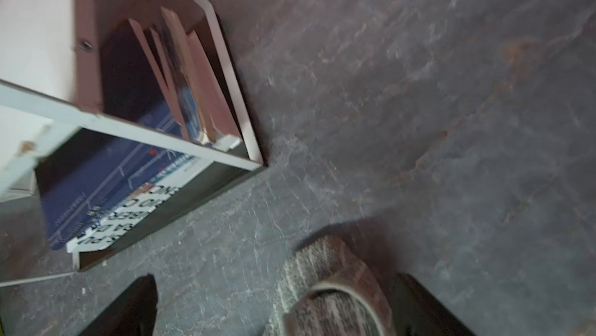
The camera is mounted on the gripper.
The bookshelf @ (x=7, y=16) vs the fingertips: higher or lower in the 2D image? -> higher
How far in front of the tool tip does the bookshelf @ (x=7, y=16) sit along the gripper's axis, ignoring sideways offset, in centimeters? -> about 15.4 centimeters
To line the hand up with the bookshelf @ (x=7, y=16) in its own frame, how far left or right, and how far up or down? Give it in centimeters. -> 19.3 centimeters left; 6.6 centimeters up
